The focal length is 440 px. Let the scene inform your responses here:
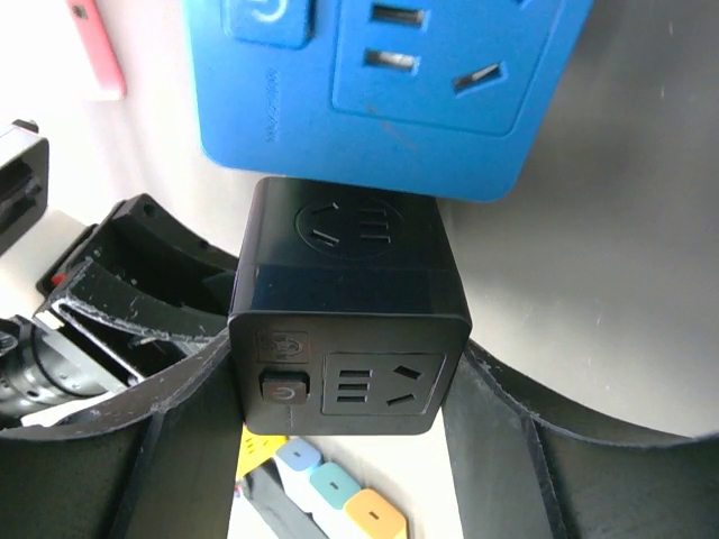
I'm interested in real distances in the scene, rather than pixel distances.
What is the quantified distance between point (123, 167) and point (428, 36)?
569 mm

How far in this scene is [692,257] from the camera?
0.385 feet

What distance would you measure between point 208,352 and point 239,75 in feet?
0.221

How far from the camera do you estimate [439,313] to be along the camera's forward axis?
0.103 meters

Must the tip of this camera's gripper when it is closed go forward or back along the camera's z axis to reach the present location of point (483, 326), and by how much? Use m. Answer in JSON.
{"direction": "forward", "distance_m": 0.033}

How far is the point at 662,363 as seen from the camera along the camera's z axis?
0.133 m

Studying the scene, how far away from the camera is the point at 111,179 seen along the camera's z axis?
0.614 meters

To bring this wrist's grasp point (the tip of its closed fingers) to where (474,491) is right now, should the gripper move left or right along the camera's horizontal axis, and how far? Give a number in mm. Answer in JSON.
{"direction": "right", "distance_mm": 31}

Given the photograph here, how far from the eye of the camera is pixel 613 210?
12.9 centimetres

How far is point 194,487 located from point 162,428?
0.023 metres

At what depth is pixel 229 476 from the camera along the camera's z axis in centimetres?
11.0

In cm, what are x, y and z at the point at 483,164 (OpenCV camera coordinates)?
(2.6, -2.3, 9.2)

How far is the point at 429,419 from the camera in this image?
0.432 feet

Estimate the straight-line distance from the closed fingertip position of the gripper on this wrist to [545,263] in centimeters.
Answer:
7.2

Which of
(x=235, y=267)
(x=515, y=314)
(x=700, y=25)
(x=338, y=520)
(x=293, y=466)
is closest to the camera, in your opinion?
(x=700, y=25)

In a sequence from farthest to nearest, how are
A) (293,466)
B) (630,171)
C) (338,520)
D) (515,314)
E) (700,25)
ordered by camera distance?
(293,466), (338,520), (515,314), (630,171), (700,25)

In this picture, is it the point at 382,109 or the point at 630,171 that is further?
the point at 630,171

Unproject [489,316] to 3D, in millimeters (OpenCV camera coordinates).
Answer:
(53, 17, 178)

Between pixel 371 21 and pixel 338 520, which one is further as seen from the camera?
pixel 338 520

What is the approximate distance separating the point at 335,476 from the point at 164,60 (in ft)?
1.133

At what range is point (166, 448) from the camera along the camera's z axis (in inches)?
2.88

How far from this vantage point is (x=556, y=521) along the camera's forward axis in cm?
6.5

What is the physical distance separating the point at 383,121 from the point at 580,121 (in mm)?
74

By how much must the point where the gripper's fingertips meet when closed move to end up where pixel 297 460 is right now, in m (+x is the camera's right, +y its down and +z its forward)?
(-0.047, 0.134, 0.210)

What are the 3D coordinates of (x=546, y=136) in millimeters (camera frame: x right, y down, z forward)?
(58, -43, 136)

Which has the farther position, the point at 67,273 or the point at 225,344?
the point at 67,273

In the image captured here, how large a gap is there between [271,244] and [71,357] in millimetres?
133
